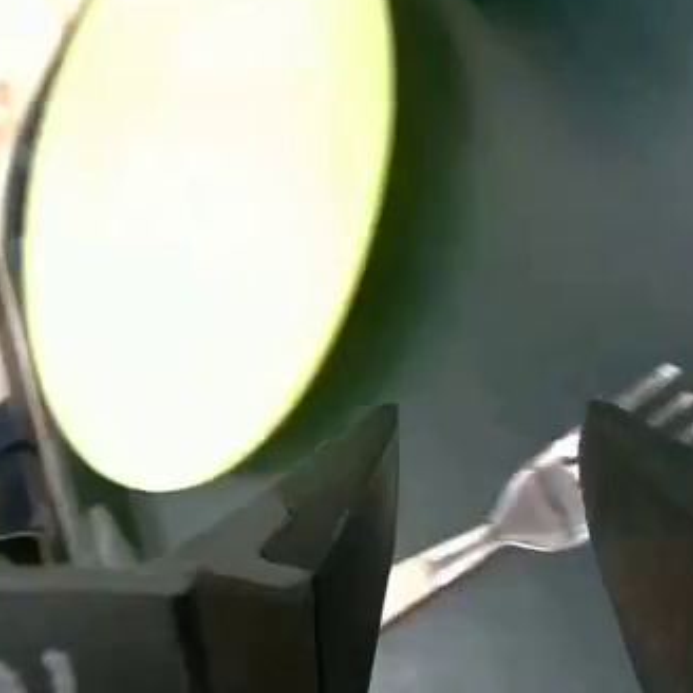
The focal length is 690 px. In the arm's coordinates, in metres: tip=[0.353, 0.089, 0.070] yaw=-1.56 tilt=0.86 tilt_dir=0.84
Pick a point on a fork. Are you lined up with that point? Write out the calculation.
Fork: at (535, 522)
Going straight down, the gripper lands at: (663, 437)
Offset right in the picture ≈ -0.035 m
Offset up in the picture ≈ -0.022 m
Picture right, in the arm's axes = (cos(yaw), sin(yaw)) = (cos(-1.56), sin(-1.56)) = (0.011, -1.000)
Picture up, in the arm's axes = (-sin(yaw), cos(yaw)) = (1.000, 0.011)
Move = offset right × picture right + offset up × picture up = -0.035 × (0.011, -1.000) + (-0.022) × (1.000, 0.011) = (-0.022, 0.035) m
Target = tip + move = (0.353, 0.089) + (-0.022, 0.035) = (0.331, 0.124) m
Distance to move = √((-0.022)² + 0.035²) = 0.041 m
Lined up (within 0.02 m)? 0.041 ≥ 0.02, so no
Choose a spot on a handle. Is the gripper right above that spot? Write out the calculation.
Handle: at (442, 565)
Going straight down, the gripper lands at: (663, 437)
Offset right in the picture ≈ -0.063 m
Offset up in the picture ≈ -0.035 m
Picture right, in the arm's axes = (cos(yaw), sin(yaw)) = (cos(-1.56), sin(-1.56)) = (0.011, -1.000)
Picture up, in the arm's axes = (-sin(yaw), cos(yaw)) = (1.000, 0.011)
Move = offset right × picture right + offset up × picture up = -0.063 × (0.011, -1.000) + (-0.035) × (1.000, 0.011) = (-0.036, 0.063) m
Target = tip + move = (0.353, 0.089) + (-0.036, 0.063) = (0.317, 0.152) m
Distance to move = √((-0.036)² + 0.063²) = 0.073 m
Lined up (within 0.02 m)? 0.073 ≥ 0.02, so no
